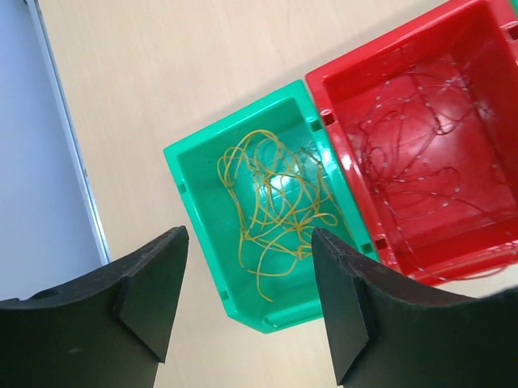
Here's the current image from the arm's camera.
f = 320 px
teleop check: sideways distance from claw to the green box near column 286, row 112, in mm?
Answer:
right by 26 mm
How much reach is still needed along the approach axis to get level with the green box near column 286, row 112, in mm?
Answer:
123 mm
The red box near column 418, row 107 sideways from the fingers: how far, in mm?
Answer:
right by 136 mm
